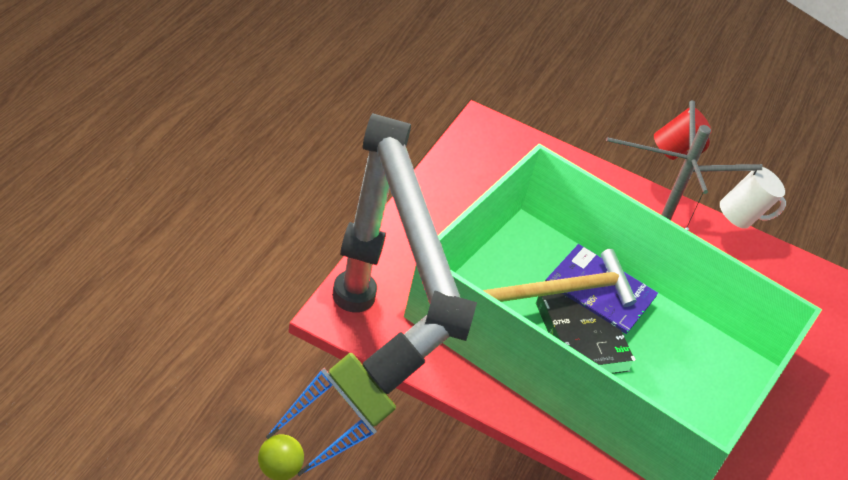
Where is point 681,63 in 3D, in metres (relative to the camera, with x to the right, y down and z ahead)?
(0.873, -0.599, 3.940)

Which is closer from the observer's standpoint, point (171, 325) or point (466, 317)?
point (466, 317)

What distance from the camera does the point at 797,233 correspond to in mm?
3437

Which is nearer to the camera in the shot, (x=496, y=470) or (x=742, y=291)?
(x=742, y=291)

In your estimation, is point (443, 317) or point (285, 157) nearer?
point (443, 317)

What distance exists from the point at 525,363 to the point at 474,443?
816mm

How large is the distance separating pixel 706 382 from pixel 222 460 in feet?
3.624

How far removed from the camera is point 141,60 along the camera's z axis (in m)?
3.495

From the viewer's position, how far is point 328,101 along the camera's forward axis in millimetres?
3505

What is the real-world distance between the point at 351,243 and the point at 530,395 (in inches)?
15.95

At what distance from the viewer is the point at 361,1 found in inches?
153.01

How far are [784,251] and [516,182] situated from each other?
60.6 centimetres

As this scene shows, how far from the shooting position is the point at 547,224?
2.323 metres

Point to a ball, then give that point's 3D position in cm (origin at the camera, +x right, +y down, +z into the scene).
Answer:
(280,457), at (-20.6, 31.2, 166.4)

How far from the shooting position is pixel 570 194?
2.243 metres

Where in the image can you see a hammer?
(573,284)

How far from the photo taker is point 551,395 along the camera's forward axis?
6.473 feet

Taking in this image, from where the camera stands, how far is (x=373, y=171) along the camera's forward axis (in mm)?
1913

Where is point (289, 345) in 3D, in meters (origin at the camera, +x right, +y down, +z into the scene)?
(-0.330, 0.259, 2.847)
